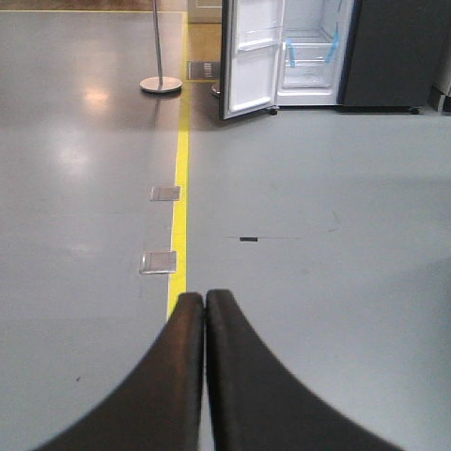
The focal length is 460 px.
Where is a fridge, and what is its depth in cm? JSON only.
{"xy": [292, 52], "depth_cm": 254.0}
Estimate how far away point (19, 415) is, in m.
1.061
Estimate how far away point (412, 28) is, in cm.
238.1
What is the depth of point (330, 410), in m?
0.069
